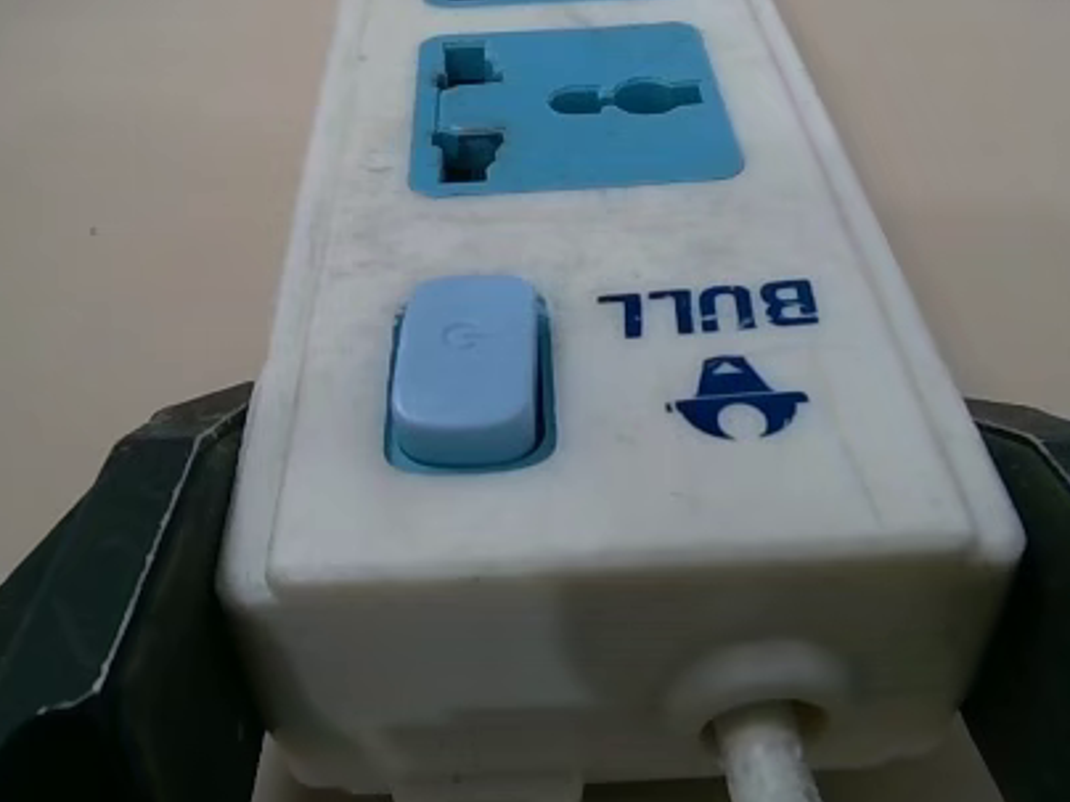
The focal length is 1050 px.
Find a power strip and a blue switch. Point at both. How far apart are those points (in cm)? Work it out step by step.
Power strip: at (613, 469), depth ≈ 7.5 cm
Blue switch: at (464, 363), depth ≈ 7.9 cm
Difference in the image plane ≈ 1.3 cm
Depth difference = 7.9 - 7.5 = 0.4 cm
Distance = sqrt(difference in the image plane^2 + depth difference^2) = sqrt(1.3^2 + 0.4^2) = 1.4 cm
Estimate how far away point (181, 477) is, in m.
0.075
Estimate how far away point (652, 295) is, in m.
0.088
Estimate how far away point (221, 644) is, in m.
0.072
